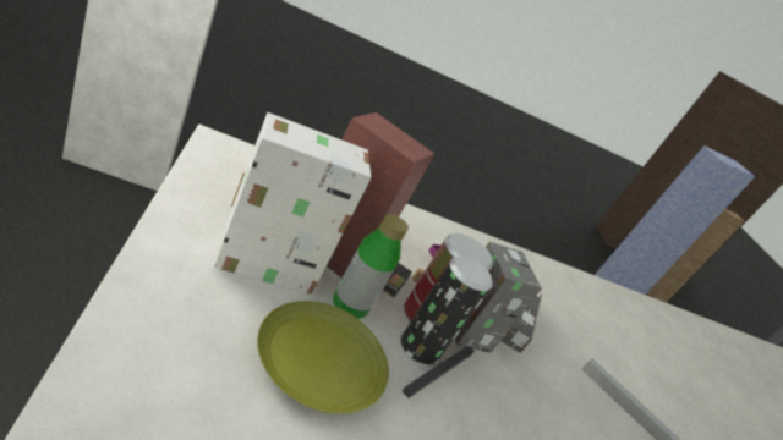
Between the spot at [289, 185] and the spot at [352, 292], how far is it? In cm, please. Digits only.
15.3
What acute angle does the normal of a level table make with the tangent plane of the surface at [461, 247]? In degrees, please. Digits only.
89
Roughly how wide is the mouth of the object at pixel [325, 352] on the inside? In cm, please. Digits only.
14.6
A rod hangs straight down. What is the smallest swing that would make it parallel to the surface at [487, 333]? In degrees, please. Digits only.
0
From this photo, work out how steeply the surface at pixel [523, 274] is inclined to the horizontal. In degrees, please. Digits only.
0
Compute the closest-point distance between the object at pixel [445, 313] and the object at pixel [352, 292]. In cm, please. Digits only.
4.8
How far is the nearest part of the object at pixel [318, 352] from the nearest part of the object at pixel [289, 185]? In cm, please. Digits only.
2.3
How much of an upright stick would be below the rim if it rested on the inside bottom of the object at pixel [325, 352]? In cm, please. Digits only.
1.0
